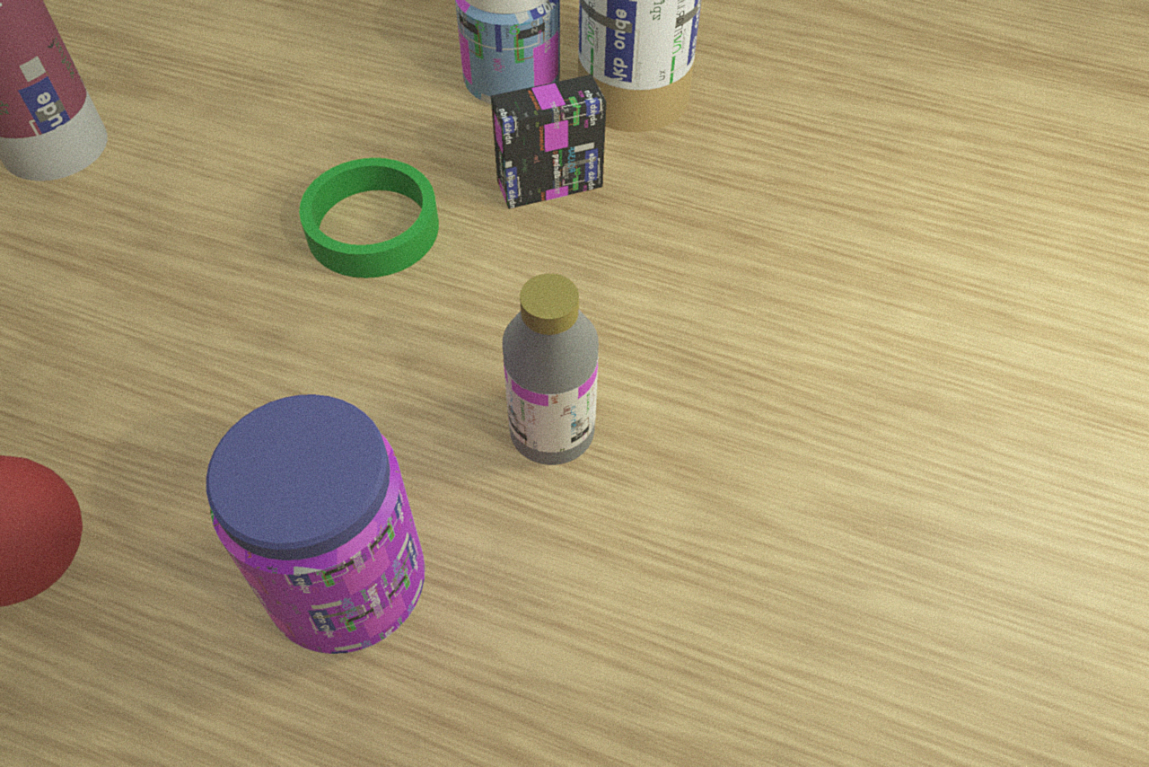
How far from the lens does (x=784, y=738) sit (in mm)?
494

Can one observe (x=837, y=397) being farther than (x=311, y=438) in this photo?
Yes

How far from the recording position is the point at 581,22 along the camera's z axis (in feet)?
2.334

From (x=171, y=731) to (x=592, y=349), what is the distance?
11.35 inches

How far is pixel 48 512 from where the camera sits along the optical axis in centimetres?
50.2

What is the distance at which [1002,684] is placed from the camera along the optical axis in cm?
51.1

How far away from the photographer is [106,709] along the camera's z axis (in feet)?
1.642

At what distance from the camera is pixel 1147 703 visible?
506 mm

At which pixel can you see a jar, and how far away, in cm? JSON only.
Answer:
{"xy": [318, 521], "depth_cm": 42.2}

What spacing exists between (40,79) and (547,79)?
353 mm

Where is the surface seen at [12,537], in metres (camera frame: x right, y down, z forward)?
(-0.279, 0.076, 0.487)

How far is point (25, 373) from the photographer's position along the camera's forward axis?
0.620 meters

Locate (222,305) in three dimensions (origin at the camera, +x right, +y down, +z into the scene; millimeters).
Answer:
(-234, -52, 653)

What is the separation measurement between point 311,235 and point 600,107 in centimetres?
21.2

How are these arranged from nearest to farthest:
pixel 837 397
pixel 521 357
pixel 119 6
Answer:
1. pixel 521 357
2. pixel 837 397
3. pixel 119 6

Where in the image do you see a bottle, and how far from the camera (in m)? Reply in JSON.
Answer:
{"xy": [550, 372], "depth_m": 0.511}

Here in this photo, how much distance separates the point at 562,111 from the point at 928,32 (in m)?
0.374

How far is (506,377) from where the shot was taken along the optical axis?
1.766 ft

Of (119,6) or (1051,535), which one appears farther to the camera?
(119,6)
